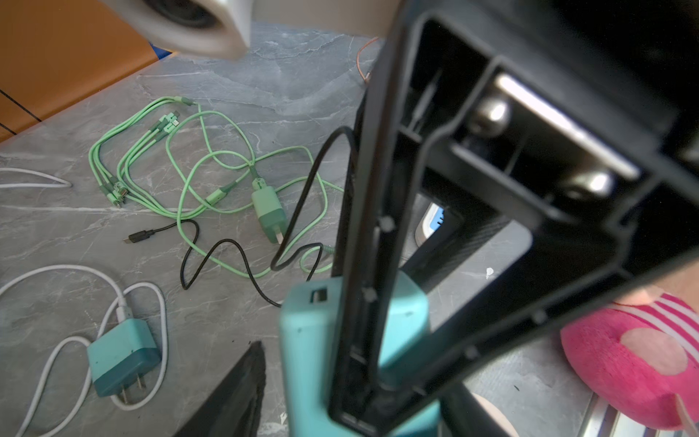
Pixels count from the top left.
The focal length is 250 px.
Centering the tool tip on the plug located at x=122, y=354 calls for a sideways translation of 19.2cm to the left.
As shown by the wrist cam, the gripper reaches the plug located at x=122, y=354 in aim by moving down.
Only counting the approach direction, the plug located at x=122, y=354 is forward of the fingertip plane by 7.7cm.
